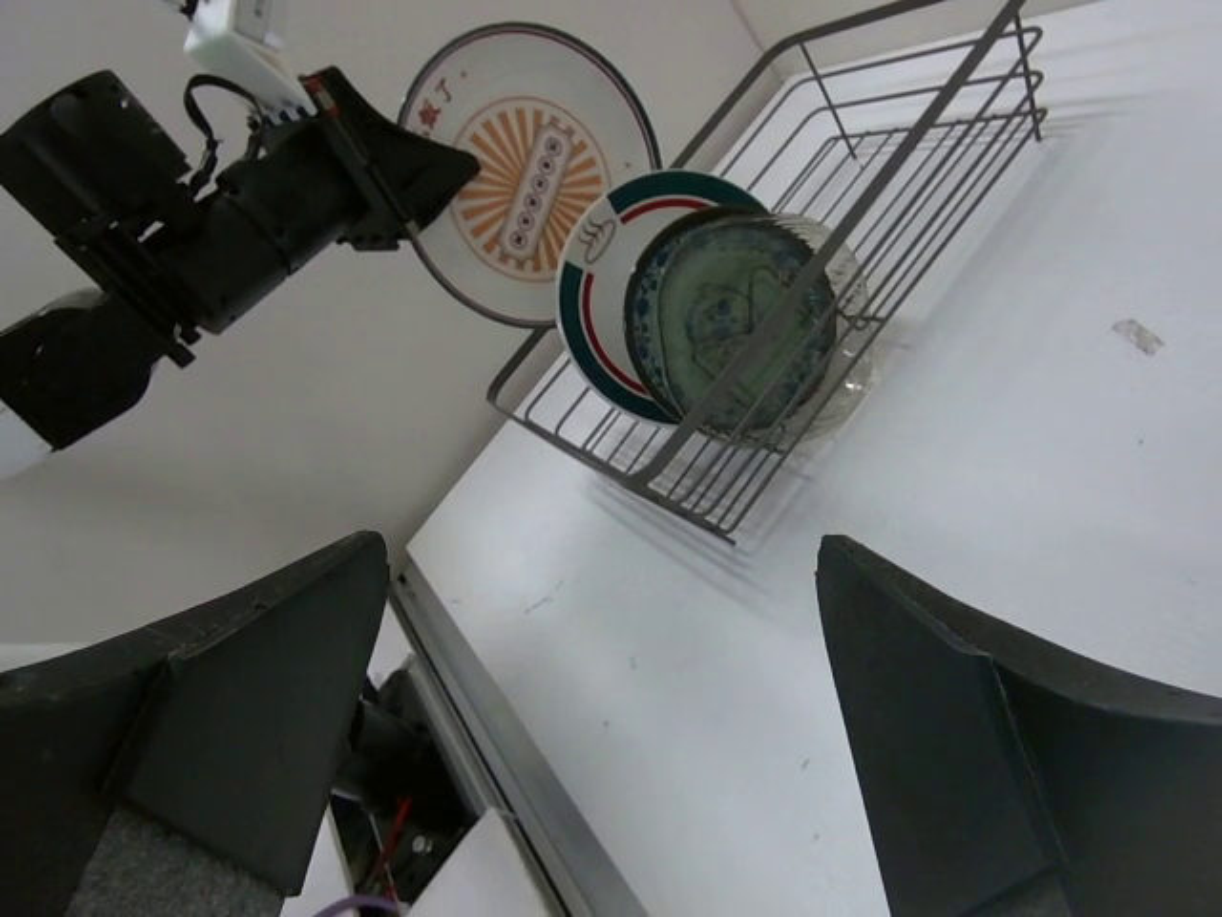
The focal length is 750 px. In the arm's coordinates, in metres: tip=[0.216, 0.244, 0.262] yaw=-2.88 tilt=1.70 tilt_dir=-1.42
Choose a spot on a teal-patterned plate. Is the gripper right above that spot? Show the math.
Teal-patterned plate: at (736, 316)
Going straight down, the gripper lands at: (1034, 906)
Error right in the picture ~ -0.028 m
Error up in the picture ~ 0.330 m
Picture right, in the arm's axes = (cos(yaw), sin(yaw)) = (cos(-2.88), sin(-2.88)) = (-0.966, -0.259)
Picture up, in the arm's axes = (-sin(yaw), cos(yaw)) = (0.259, -0.966)
Move = error right * picture right + error up * picture up = -0.028 * (-0.966, -0.259) + 0.330 * (0.259, -0.966) = (0.113, -0.312) m
Goal = tip + move = (0.216, 0.244) + (0.113, -0.312) = (0.329, -0.068) m
Length of the move = sqrt(0.113**2 + (-0.312)**2) = 0.332 m
Lined up (within 0.02 m)? 0.332 >= 0.02, so no
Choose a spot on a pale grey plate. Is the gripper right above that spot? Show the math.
Pale grey plate: at (841, 363)
Going straight down, the gripper lands at: (1034, 906)
Error right in the picture ~ 0.011 m (as if seen from straight overhead; perspective puts the point's pixel left of the landing spot)
Error up in the picture ~ 0.314 m
Picture right, in the arm's axes = (cos(yaw), sin(yaw)) = (cos(-2.88), sin(-2.88)) = (-0.966, -0.259)
Picture up, in the arm's axes = (-sin(yaw), cos(yaw)) = (0.259, -0.966)
Move = error right * picture right + error up * picture up = 0.011 * (-0.966, -0.259) + 0.314 * (0.259, -0.966) = (0.071, -0.306) m
Goal = tip + move = (0.216, 0.244) + (0.071, -0.306) = (0.287, -0.062) m
Length of the move = sqrt(0.071**2 + (-0.306)**2) = 0.314 m
Lined up (within 0.02 m)? 0.314 >= 0.02, so no
